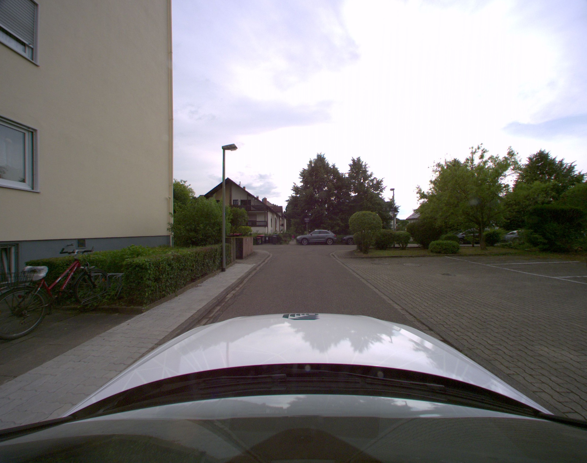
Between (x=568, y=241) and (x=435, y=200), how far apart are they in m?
6.39

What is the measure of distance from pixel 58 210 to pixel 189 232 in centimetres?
335

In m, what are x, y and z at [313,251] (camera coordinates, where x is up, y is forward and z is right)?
(-1.54, 16.04, 1.15)

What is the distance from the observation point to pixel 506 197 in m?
12.1

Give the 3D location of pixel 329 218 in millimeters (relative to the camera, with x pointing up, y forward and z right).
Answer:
(1492, 27298, 3946)

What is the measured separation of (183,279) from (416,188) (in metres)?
17.2

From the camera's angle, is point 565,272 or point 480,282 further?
point 565,272

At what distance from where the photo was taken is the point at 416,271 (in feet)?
27.7

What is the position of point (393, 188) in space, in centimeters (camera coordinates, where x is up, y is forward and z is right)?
(320, 1701, 745)

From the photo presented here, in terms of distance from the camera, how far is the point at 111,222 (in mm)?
6737

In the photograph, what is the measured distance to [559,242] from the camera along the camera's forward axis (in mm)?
11527

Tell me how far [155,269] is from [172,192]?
688 cm

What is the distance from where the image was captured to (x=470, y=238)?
16458 mm

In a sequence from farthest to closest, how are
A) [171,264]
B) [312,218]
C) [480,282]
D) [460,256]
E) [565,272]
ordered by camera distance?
[312,218] → [460,256] → [565,272] → [480,282] → [171,264]

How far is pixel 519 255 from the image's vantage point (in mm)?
11631

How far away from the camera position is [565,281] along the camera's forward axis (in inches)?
253

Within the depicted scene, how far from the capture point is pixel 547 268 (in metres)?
8.25

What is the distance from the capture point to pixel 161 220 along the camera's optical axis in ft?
30.1

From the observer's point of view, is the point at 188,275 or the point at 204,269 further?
the point at 204,269

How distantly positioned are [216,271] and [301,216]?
783 inches

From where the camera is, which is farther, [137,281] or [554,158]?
[554,158]

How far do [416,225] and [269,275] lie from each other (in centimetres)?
1251

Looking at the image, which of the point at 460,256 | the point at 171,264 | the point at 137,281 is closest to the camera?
the point at 137,281
